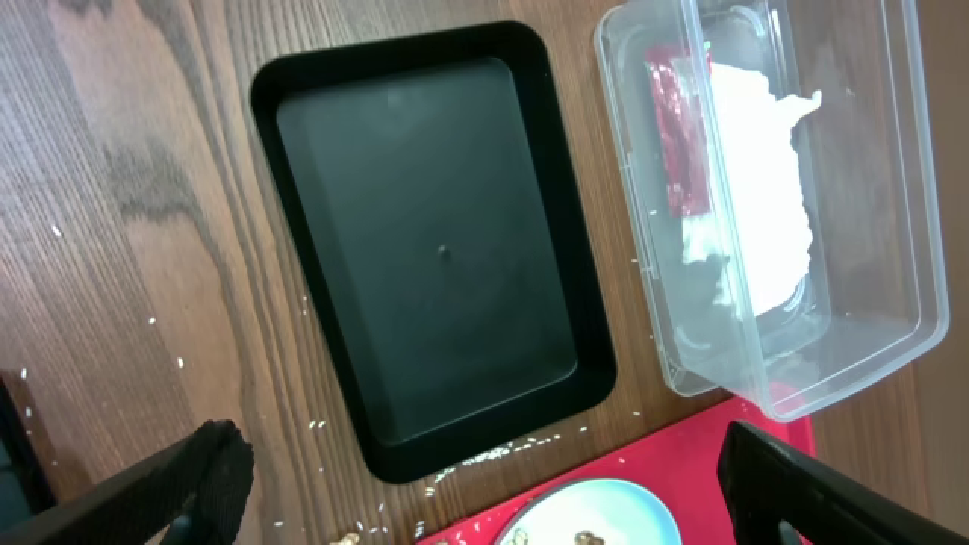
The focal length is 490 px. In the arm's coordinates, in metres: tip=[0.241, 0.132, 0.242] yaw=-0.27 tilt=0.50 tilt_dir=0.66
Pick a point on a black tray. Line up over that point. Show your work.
Black tray: at (412, 130)
Spot straight below the gripper: (368, 300)
Offset right in the image ≈ 0.031 m
Offset up in the image ≈ 0.117 m
Image right, in the arm's axes = (cos(yaw), sin(yaw)) = (cos(-0.27), sin(-0.27)) = (0.964, -0.267)
Image up, in the arm's axes = (-sin(yaw), cos(yaw)) = (0.267, 0.964)
Move = offset right × image right + offset up × image up = 0.031 × (0.964, -0.267) + 0.117 × (0.267, 0.964) = (0.061, 0.105) m
Goal = tip + move = (0.241, 0.132) + (0.061, 0.105) = (0.302, 0.237) m
Length of the move = √(0.061² + 0.105²) = 0.121 m
Already lined up (within 0.02 m)? 0.121 ≥ 0.02, so no
